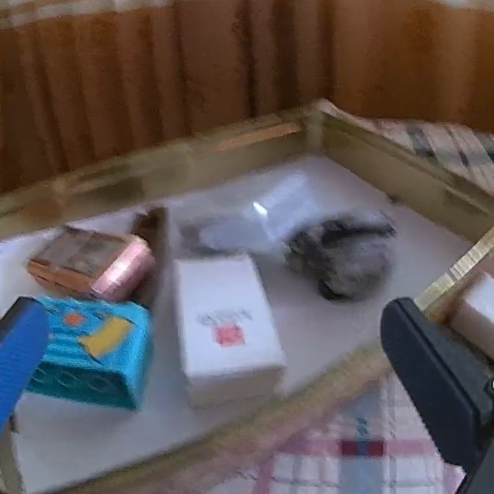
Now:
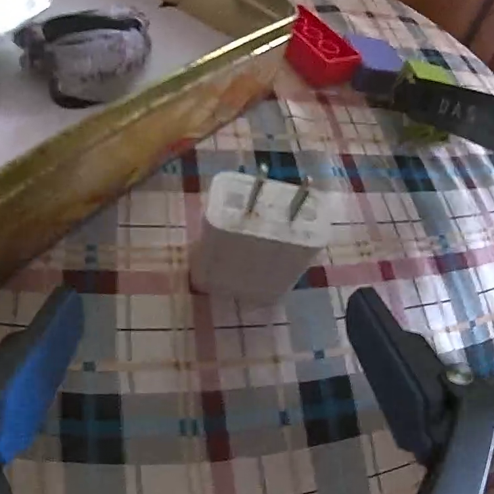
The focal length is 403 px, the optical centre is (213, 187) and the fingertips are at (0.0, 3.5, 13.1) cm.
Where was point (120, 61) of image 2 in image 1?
[383, 265]
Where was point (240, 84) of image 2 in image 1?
[473, 280]
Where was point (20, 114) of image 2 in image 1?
[292, 304]
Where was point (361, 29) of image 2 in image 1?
out of view
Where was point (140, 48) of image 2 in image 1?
[395, 252]
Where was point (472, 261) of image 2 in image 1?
out of view
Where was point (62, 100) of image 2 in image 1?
[329, 294]
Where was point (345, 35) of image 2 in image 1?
out of view
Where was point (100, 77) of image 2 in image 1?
[367, 279]
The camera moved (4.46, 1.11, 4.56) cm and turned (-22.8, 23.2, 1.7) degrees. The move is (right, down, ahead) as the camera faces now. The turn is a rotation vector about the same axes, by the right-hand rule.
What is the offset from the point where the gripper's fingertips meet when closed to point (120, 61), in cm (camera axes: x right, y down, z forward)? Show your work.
In image 1: (383, 265)
Lens distortion: too large to triangulate
Depth by eye: about 17.0 cm
Right of the camera: about -4.1 cm
Down from the camera: about -5.6 cm
Offset = (right, down, depth) - fingertips = (-4.1, -5.6, 17.0) - (0.0, 3.5, 13.1) = (-4.1, -9.1, 3.9) cm
Between the fingers? no
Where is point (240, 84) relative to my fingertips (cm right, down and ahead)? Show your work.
In image 1: (473, 280)
Lens distortion: too large to triangulate
Depth by eye: about 17.8 cm
Right of the camera: about 1.2 cm
Down from the camera: about -4.7 cm
Offset = (right, down, depth) - fingertips = (1.2, -4.7, 17.8) - (0.0, 3.5, 13.1) = (1.2, -8.2, 4.7) cm
Between the fingers? no
